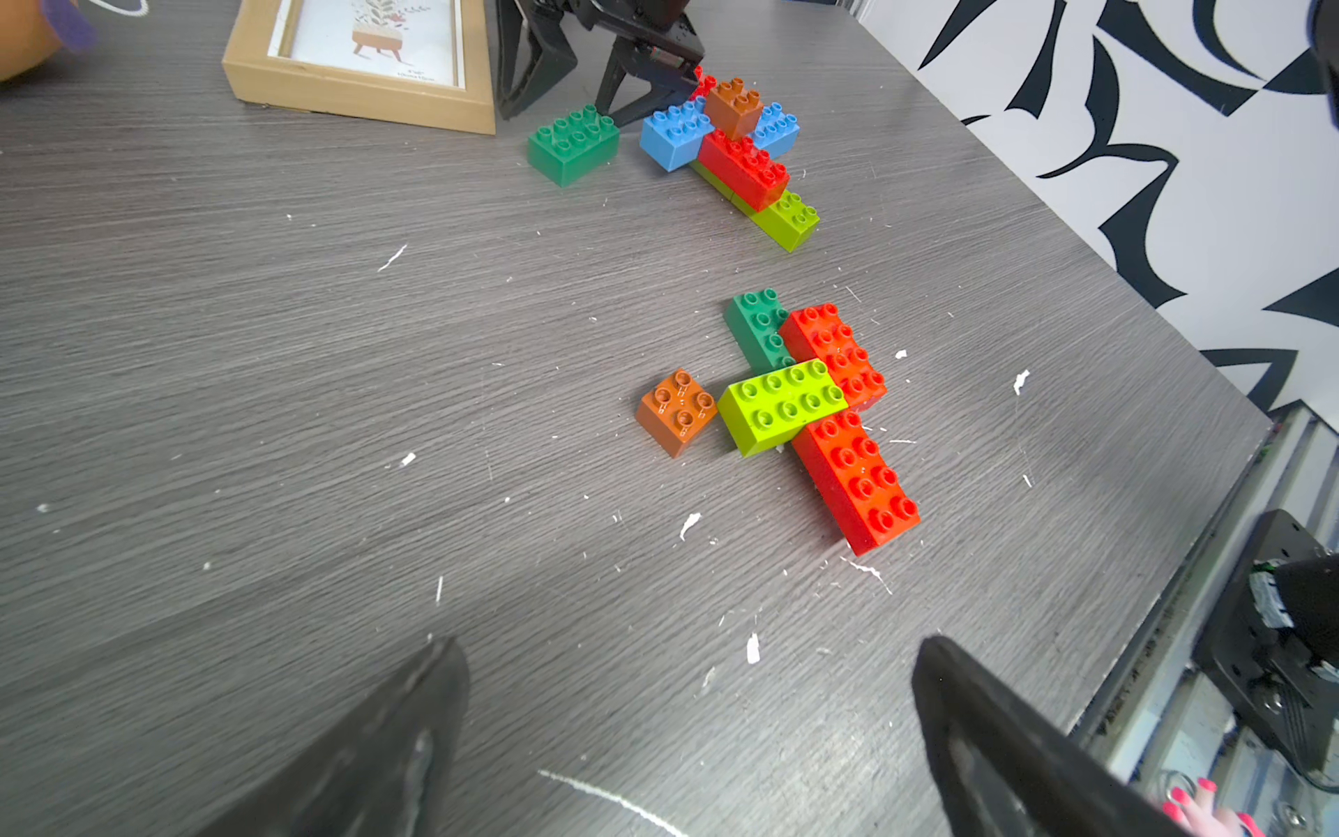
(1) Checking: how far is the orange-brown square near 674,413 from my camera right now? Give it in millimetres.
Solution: 244 mm.
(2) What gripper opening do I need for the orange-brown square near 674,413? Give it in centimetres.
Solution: My estimate is 3.7 cm.
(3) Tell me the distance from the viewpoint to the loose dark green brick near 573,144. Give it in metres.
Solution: The loose dark green brick near 573,144 sits about 0.324 m away.
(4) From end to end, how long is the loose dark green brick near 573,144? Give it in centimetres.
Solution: 6.7 cm, roughly.
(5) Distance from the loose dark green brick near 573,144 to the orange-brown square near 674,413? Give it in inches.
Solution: They're about 8.0 in apart.
